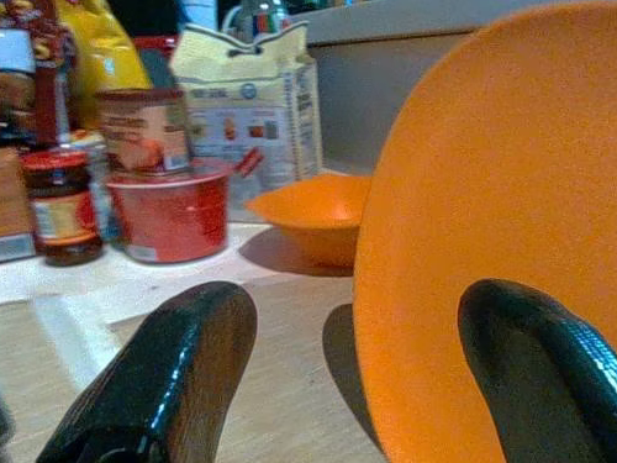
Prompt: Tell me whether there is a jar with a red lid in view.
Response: Yes, a dark jar with a red lid is on the left.

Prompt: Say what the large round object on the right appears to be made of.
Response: Orange plastic, by the look of it.

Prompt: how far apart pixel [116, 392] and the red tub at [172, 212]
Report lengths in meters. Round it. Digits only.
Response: 0.44

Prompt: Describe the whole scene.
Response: Two dark gripper fingers reach over a light-coloured surface, with a big orange dish-like object standing on edge close to the right one. Behind them is a smaller orange bowl. Packaged goods, including a jar, a red tub and some bags, are grouped towards the back left.

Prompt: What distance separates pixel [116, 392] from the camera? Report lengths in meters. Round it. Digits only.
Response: 0.06

